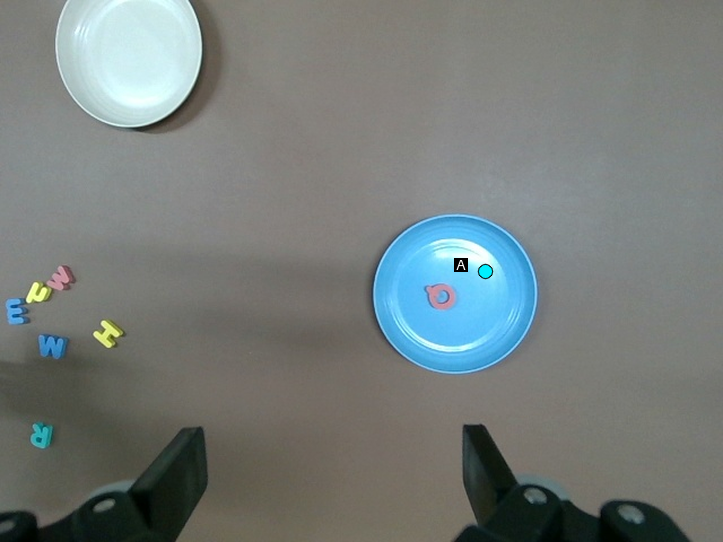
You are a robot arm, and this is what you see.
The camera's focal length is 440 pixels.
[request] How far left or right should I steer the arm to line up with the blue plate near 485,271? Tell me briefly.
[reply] From here, 6.5 inches to the right.
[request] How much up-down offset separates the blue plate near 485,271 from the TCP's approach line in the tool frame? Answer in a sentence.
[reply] Move 0.7 inches up.
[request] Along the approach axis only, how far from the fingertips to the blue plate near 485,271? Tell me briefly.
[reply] Around 15.1 inches forward.
